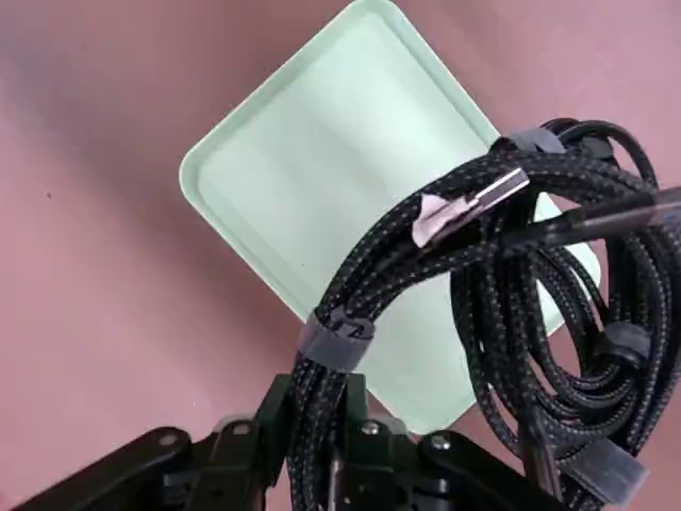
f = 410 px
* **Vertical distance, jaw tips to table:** 26.1 cm
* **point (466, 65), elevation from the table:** 0.0 cm
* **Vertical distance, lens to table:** 41.0 cm
